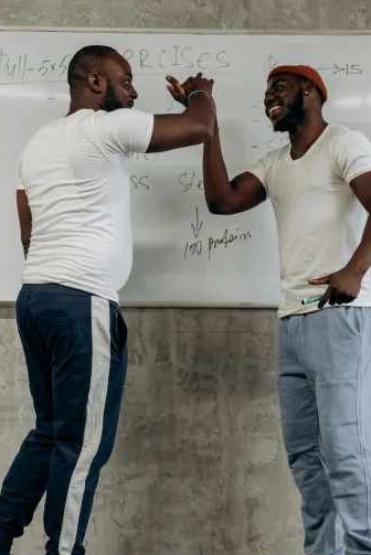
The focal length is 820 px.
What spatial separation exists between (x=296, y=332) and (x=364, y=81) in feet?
3.13

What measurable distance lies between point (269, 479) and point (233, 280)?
0.66m

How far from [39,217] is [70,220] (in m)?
0.11

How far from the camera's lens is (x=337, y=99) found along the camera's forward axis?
2.76m

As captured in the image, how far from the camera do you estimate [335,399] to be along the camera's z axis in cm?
226

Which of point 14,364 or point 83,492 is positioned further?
point 14,364

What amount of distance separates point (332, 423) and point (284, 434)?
250 mm

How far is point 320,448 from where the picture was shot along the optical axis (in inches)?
95.6

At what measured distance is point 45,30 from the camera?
271 centimetres

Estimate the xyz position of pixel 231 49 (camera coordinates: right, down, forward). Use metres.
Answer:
(0.15, -0.77, 2.74)

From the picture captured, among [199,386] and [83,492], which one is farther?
[199,386]

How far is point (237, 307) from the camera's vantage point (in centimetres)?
274

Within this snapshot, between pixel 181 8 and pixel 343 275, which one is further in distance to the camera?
pixel 181 8

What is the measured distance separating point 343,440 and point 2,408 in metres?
1.13

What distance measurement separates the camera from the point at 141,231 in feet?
9.00

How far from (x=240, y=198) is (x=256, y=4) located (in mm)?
708

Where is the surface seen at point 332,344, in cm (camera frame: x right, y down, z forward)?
(41, 18, 228)

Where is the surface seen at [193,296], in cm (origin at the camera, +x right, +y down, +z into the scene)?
(3, 6, 273)

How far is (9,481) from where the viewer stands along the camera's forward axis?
231cm

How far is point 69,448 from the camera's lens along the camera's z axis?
7.10 ft

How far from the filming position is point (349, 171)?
229 cm
